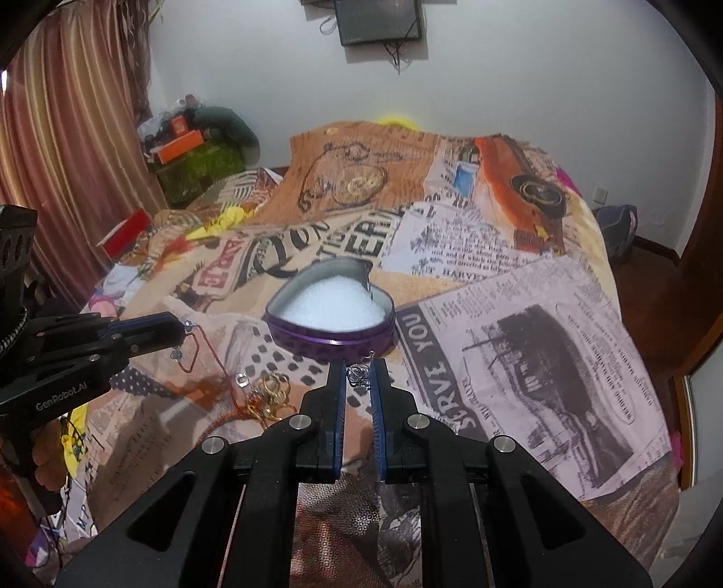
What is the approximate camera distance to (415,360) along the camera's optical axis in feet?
0.67

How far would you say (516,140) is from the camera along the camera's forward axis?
1.951 ft

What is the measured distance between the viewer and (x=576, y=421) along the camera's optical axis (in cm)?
13.4

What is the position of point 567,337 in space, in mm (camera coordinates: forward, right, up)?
(184, 183, -33)

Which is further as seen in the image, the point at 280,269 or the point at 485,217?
the point at 485,217

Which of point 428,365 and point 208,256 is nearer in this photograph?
point 428,365

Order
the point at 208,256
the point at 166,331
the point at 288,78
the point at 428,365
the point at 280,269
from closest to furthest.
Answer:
the point at 166,331
the point at 428,365
the point at 280,269
the point at 208,256
the point at 288,78

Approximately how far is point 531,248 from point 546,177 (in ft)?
1.35

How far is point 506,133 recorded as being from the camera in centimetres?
106.4

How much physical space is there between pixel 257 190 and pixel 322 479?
3.645 feet

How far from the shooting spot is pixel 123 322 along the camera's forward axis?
0.441 ft

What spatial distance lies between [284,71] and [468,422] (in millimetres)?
1726

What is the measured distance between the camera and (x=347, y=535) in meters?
0.10

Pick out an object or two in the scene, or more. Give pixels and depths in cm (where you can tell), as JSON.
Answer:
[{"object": "red cord", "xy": [216, 357]}, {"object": "newspaper-print quilt", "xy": [520, 339], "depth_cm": 19.9}, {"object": "floor", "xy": [646, 281]}]

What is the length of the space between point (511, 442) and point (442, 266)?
9.45 inches

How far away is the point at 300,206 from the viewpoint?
1.983ft

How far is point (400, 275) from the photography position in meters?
0.28

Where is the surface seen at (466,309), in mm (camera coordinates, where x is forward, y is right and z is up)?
(235, 101, -10)
